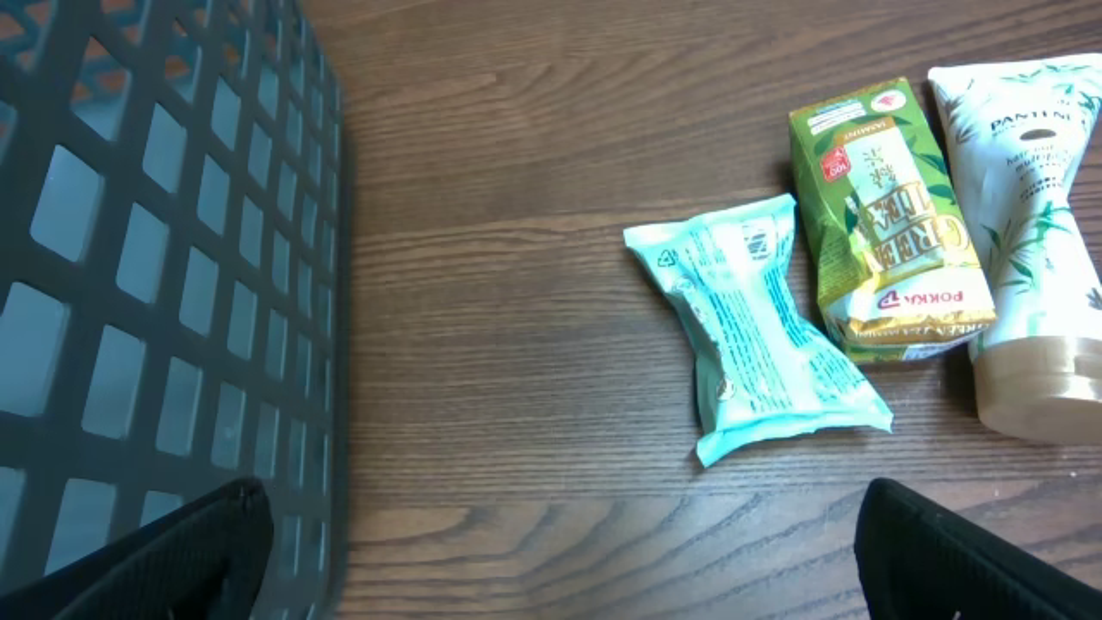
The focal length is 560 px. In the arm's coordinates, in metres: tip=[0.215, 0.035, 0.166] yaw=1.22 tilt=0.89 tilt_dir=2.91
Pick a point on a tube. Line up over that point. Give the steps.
Tube: at (1016, 105)
Where the gripper would land: (606, 545)
Offset right in the image ≈ 0.210 m
Offset up in the image ≈ 0.196 m
Image right, in the arm's axes = (cos(yaw), sin(yaw)) = (cos(1.22), sin(1.22)) = (0.344, 0.939)
Image up, in the arm's axes = (-sin(yaw), cos(yaw)) = (-0.939, 0.344)
Move = offset right * image right + offset up * image up = 0.210 * (0.344, 0.939) + 0.196 * (-0.939, 0.344) = (-0.112, 0.265) m
Goal = tip + move = (0.215, 0.035) + (-0.112, 0.265) = (0.103, 0.300) m
Length of the move = sqrt((-0.112)^2 + 0.265^2) = 0.288 m
Lined up to begin with (within 0.02 m)? 0.288 >= 0.02, so no
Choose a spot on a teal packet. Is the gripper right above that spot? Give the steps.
Teal packet: at (782, 388)
Where the gripper would land: (606, 545)
Offset right in the image ≈ 0.079 m
Offset up in the image ≈ 0.060 m
Image right, in the arm's axes = (cos(yaw), sin(yaw)) = (cos(1.22), sin(1.22)) = (0.344, 0.939)
Image up, in the arm's axes = (-sin(yaw), cos(yaw)) = (-0.939, 0.344)
Move = offset right * image right + offset up * image up = 0.079 * (0.344, 0.939) + 0.060 * (-0.939, 0.344) = (-0.029, 0.095) m
Goal = tip + move = (0.215, 0.035) + (-0.029, 0.095) = (0.186, 0.130) m
Length of the move = sqrt((-0.029)^2 + 0.095^2) = 0.099 m
Lined up (within 0.02 m)? 0.099 >= 0.02, so no
